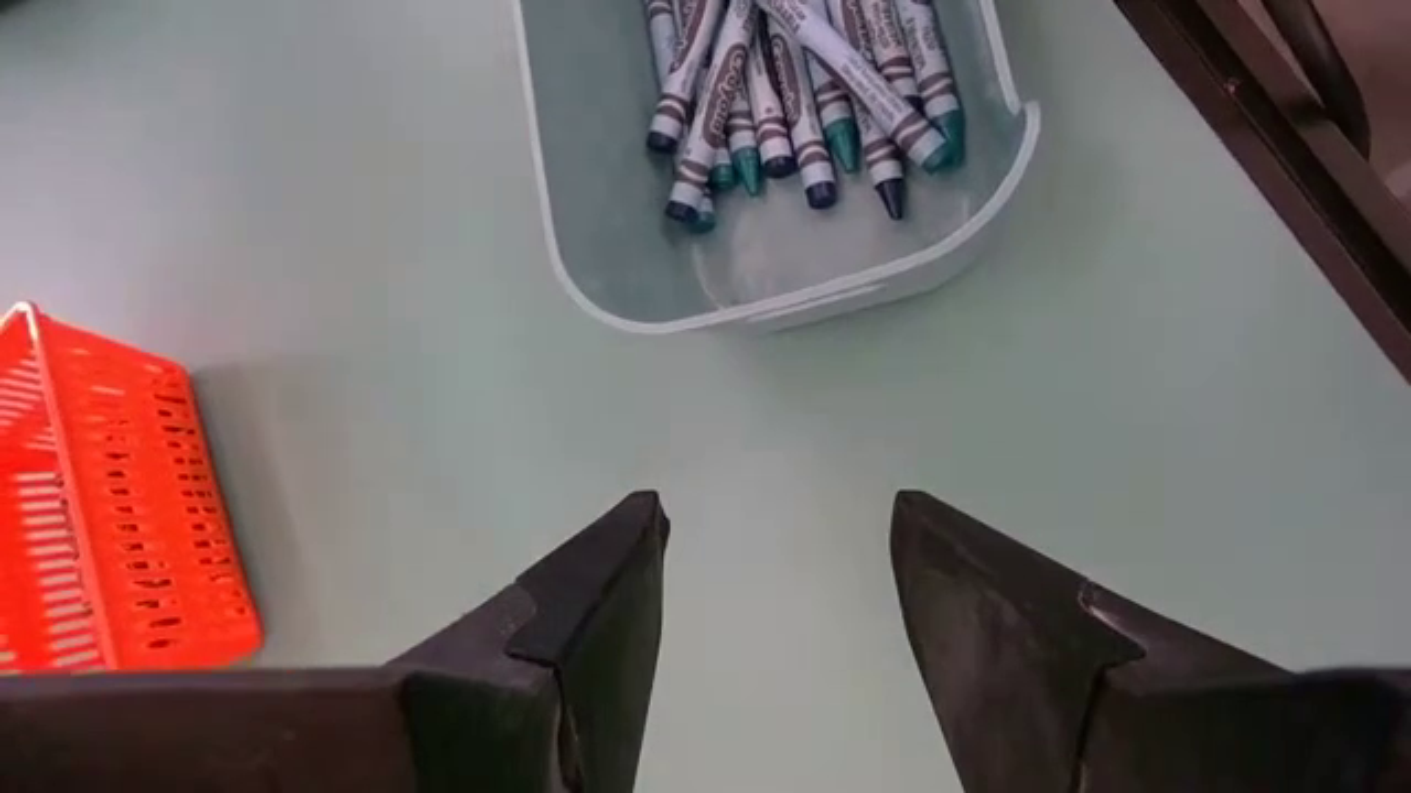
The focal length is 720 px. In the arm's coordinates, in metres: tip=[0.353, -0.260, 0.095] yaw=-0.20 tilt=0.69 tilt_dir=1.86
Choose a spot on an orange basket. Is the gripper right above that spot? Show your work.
Orange basket: pixel (124, 595)
Where the gripper would land: (868, 548)
Offset right in the picture ~ -0.231 m
Offset up in the picture ~ -0.013 m
Picture right, in the arm's axes = (cos(yaw), sin(yaw)) = (cos(-0.20), sin(-0.20)) = (0.980, -0.199)
Picture up, in the arm's axes = (-sin(yaw), cos(yaw)) = (0.199, 0.980)
Move = offset right * picture right + offset up * picture up = -0.231 * (0.980, -0.199) + (-0.013) * (0.199, 0.980) = (-0.229, 0.033) m
Goal = tip + move = (0.353, -0.260) + (-0.229, 0.033) = (0.124, -0.227) m
Length of the move = sqrt((-0.229)**2 + 0.033**2) = 0.231 m
Lined up (within 0.02 m)? 0.231 >= 0.02, so no
